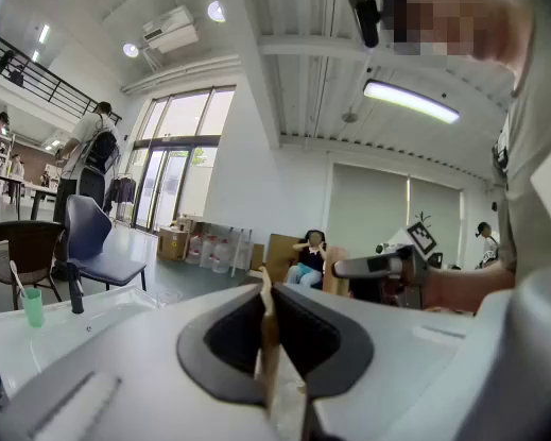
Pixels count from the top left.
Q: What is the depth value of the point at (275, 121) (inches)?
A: Roughly 85 inches from the viewpoint.
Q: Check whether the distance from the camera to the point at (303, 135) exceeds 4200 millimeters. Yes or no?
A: no
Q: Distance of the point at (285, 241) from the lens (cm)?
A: Close to 279 centimeters.
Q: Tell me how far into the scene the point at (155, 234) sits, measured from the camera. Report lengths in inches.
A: Its depth is about 134 inches.
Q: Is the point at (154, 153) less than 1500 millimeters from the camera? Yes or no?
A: no
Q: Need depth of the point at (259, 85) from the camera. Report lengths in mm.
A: 1377 millimeters, roughly.
